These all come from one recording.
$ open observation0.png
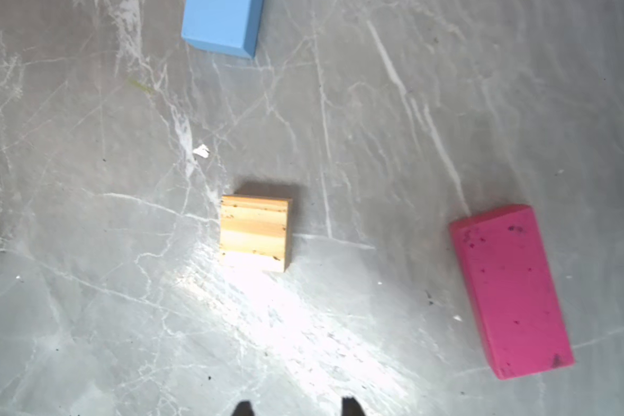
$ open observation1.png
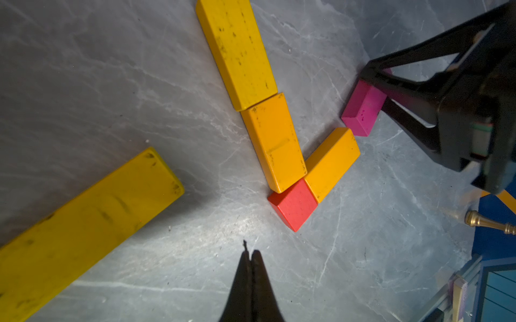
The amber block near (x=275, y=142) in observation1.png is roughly 1.2 inches across.
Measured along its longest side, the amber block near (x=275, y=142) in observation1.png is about 2.3 inches.
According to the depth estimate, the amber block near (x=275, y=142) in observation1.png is 4.9 inches from the camera.
